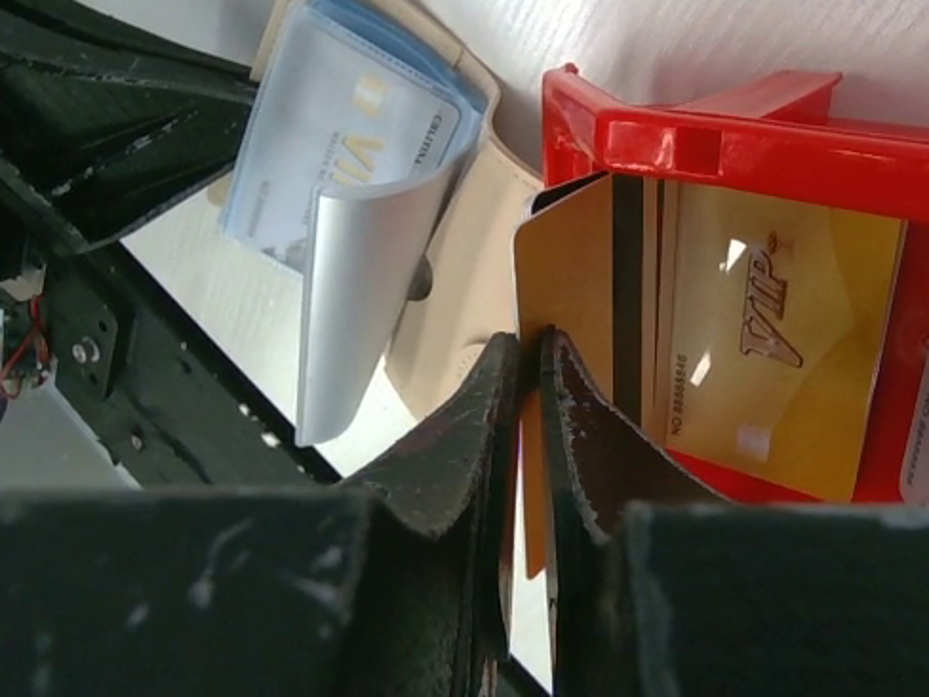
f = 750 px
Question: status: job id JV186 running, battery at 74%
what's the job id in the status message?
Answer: the job id is JV186.

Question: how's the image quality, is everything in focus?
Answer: a bit soft, blurry up close

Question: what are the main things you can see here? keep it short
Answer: gold cards, a red holder, a beige card wallet, black gripper jaws

Question: quick check: the gold VIP card at pixel (781, 336) left or right of the tool tip
Answer: I'm going with right.

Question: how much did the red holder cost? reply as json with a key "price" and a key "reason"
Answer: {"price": null, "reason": "can't tell the price from a photo"}

